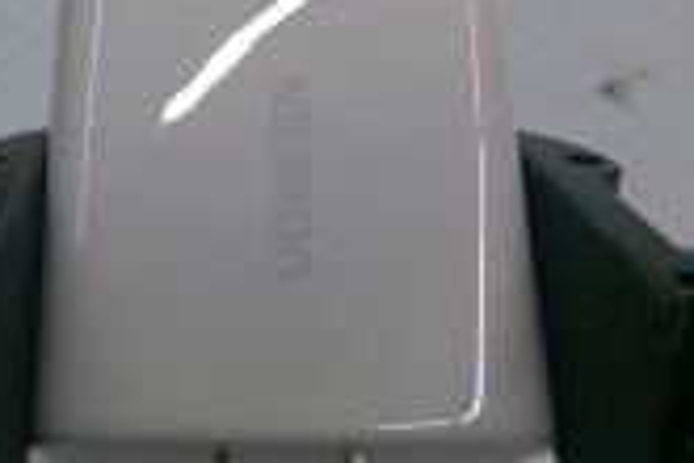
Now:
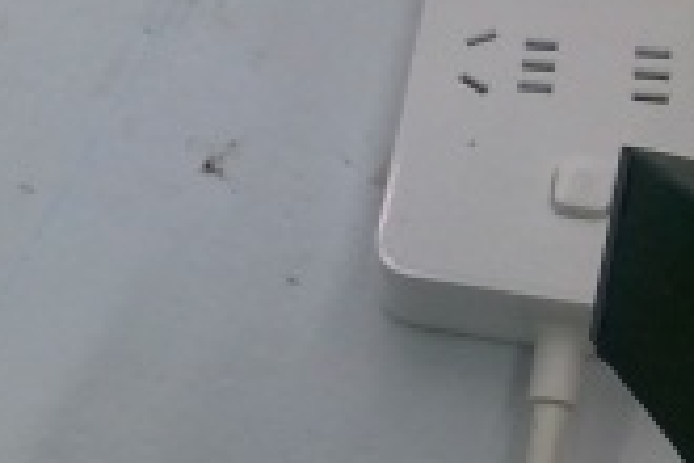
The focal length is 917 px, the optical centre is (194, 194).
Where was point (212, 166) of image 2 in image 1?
[613, 89]
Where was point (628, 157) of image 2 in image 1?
out of view
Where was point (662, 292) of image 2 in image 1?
on the gripper
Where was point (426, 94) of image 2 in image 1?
out of view
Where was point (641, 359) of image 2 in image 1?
on the gripper
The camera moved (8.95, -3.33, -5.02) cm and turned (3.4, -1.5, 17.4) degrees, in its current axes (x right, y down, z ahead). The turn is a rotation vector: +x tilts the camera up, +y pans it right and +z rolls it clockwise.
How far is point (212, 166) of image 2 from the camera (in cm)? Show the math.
Same point in image 1: (613, 89)
Lens distortion: small
With the camera's turn undone = (613, 89) rotated by (-3.4, 1.5, -17.4) degrees = (595, 18)
Disparity in x = 595 - 212 = 383 px
Pixels from centre = 595 - 194 = 401 px
Depth = (focal length · move right - pixels from centre · move ahead) / disparity = (917 · 8.95 - 401 · (-5.02)) / 383 = (8207.15 - (-2013.02)) / 383 = 10220.17 / 383 = 26.7 cm
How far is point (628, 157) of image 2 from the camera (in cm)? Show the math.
Same point in image 1: out of view, so can't triangulate
Estimated depth ≈ 10.4 cm
